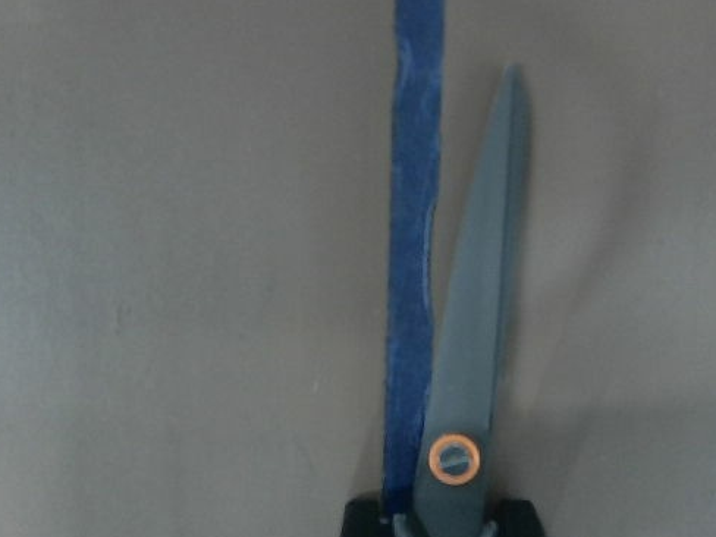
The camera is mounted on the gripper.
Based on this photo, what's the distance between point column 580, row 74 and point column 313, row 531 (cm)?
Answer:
11.5 centimeters or so.
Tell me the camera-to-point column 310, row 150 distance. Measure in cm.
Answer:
That's 14.3 centimeters.
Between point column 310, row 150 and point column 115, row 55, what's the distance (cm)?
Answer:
My estimate is 4.3 centimeters.
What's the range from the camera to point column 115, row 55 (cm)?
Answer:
Looks like 14.1 centimeters.
